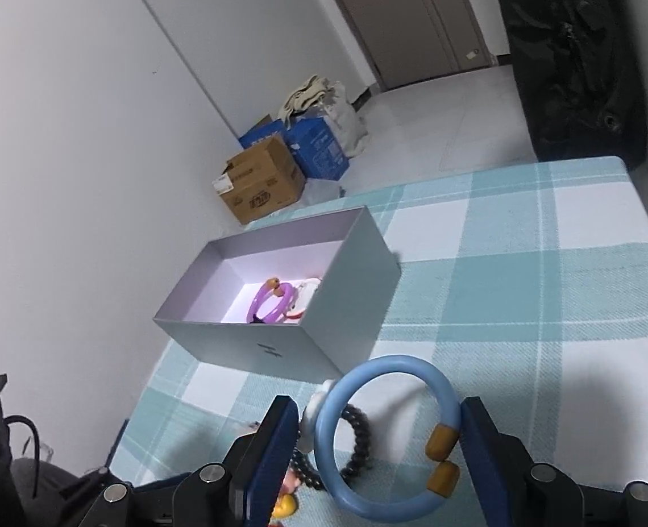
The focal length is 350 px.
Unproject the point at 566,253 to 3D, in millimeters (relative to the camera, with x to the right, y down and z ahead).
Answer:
(151, -11, 183)

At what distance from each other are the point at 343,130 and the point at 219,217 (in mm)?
689

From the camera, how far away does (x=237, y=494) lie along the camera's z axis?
6.5 centimetres

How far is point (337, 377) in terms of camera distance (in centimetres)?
19.5

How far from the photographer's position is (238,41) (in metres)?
1.419

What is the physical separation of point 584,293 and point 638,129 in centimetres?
31.5

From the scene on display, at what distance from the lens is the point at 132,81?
100.9 cm

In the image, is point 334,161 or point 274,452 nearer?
point 274,452

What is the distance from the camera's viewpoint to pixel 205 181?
1.279 meters

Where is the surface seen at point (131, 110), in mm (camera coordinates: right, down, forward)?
(-694, -556, 1018)

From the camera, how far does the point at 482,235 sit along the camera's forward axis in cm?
23.7

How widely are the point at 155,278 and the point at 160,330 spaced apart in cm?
17.3

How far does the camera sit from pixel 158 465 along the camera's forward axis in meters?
0.234

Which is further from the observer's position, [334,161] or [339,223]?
[334,161]

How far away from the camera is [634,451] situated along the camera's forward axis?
8.7 centimetres

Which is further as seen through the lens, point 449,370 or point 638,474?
point 449,370

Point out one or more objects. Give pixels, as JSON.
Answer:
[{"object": "purple bangle", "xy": [271, 303]}, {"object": "blue bangle", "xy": [388, 438]}]

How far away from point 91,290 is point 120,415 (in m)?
0.402
